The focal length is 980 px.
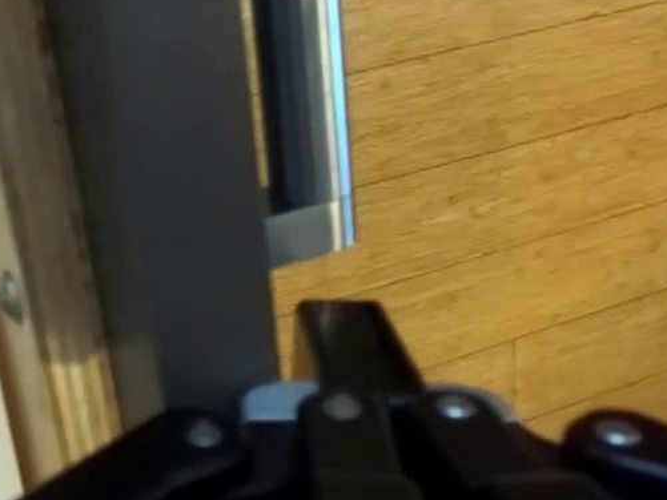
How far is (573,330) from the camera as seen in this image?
1502 mm

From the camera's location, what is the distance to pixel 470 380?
56.01 inches

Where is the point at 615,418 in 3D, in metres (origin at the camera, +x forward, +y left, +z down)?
(0.130, -0.034, 0.021)

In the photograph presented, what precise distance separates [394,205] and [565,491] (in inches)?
46.53

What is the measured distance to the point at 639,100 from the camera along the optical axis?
56.87 inches

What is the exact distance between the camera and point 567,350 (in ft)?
4.956

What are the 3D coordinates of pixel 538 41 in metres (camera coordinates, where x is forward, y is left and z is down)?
(1.326, -0.255, -0.267)

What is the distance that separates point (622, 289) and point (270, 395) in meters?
1.451

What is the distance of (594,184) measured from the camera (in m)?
1.445

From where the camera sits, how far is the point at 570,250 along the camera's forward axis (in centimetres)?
145.6

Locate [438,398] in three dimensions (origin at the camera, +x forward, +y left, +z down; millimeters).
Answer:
(134, -13, 20)

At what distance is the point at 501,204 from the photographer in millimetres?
1371

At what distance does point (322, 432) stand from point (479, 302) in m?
1.294

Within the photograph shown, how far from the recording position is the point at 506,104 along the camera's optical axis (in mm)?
1329

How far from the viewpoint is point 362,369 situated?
14.4 cm

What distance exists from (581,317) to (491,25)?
46.7 cm

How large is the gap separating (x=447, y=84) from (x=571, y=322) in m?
0.433
